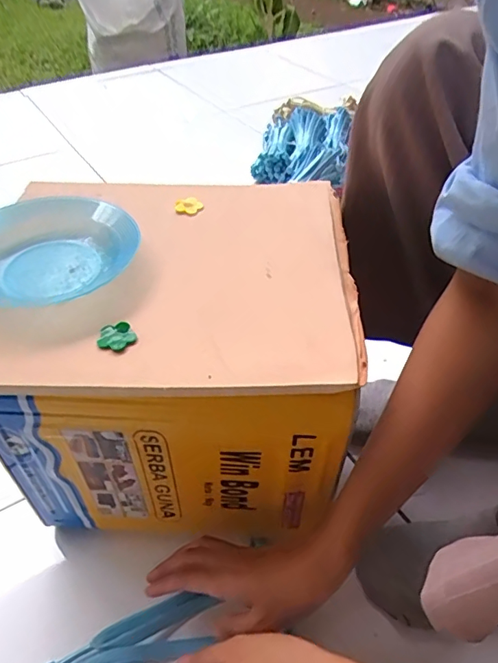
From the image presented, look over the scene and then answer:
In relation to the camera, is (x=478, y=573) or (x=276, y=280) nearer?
(x=478, y=573)

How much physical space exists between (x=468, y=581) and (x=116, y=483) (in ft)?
0.85

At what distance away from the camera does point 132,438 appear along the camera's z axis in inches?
12.97

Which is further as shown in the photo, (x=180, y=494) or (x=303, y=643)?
(x=180, y=494)

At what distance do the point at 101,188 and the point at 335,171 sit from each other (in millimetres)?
525

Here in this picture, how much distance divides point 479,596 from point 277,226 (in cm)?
28.5

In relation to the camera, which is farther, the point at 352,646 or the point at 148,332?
the point at 352,646

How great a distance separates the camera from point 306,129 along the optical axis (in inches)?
37.85

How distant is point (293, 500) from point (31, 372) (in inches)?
8.73

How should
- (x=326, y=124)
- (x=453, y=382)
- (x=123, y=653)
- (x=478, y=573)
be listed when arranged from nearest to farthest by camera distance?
(x=478, y=573) → (x=453, y=382) → (x=123, y=653) → (x=326, y=124)

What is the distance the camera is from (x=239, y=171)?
5.825ft

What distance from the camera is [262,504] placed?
39.0cm

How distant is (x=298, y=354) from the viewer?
29.6 cm

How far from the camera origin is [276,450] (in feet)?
1.09

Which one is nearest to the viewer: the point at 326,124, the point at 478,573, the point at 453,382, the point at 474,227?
the point at 478,573

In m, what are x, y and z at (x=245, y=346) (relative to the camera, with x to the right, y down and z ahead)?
(-0.002, 0.010, 0.302)

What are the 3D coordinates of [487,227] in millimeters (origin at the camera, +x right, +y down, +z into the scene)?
(134, -59, 273)

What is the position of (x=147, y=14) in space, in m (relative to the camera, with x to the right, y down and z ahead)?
(-0.320, -1.002, 1.525)

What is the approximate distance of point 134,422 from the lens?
316 mm

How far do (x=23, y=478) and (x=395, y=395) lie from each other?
29.6 cm

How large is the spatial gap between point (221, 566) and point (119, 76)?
131.5cm

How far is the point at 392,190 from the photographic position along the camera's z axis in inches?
15.09

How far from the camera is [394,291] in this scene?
423mm
